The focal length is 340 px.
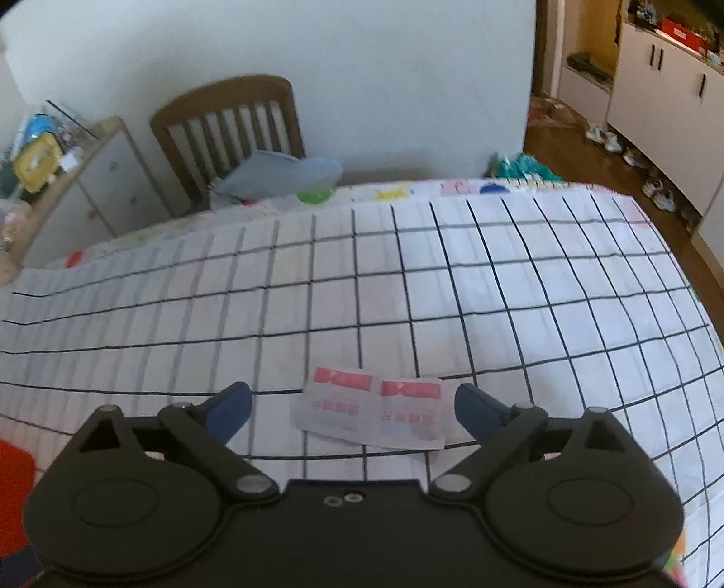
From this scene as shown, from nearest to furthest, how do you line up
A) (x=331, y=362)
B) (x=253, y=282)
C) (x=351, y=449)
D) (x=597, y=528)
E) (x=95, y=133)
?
(x=597, y=528)
(x=351, y=449)
(x=331, y=362)
(x=253, y=282)
(x=95, y=133)

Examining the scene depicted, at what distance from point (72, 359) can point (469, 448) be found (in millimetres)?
386

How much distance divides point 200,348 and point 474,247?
0.245m

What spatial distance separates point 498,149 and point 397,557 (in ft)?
3.978

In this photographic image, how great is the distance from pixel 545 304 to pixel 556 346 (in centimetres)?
3.7

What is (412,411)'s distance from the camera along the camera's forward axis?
0.200m

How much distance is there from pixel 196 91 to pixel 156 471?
3.087ft

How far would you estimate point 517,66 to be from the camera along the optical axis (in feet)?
2.414

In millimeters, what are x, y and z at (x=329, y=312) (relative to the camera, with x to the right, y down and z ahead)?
(-20, 3, 256)

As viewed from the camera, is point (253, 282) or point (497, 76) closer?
point (253, 282)

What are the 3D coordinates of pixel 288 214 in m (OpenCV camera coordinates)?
(-0.069, -0.096, 0.330)

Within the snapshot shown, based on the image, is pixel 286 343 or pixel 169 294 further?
pixel 169 294

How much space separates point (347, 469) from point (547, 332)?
17.1 centimetres

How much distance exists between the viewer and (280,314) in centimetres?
26.2

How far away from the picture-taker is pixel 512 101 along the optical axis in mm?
841

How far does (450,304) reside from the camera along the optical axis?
246 millimetres

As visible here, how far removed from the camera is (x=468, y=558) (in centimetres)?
3.7

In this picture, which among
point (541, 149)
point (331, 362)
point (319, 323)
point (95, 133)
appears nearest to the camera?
point (331, 362)

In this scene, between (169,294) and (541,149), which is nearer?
(169,294)

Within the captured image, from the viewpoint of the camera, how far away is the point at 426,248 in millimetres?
280

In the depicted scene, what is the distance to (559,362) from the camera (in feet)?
0.676

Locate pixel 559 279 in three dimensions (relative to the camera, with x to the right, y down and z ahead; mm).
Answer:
(170, -25, 244)

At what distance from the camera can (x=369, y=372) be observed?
218 millimetres
